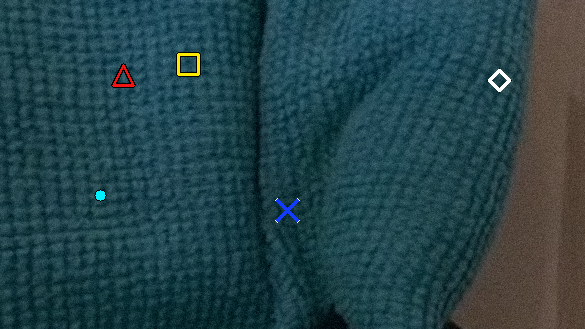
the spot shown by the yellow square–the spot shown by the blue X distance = 2.8 centimeters
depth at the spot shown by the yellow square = 11.2 centimeters
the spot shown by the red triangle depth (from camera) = 10.8 centimeters
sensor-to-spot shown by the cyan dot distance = 10.2 centimeters
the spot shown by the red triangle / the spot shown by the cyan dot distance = 1.9 centimeters
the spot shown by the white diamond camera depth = 10.6 centimeters
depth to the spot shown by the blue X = 10.9 centimeters
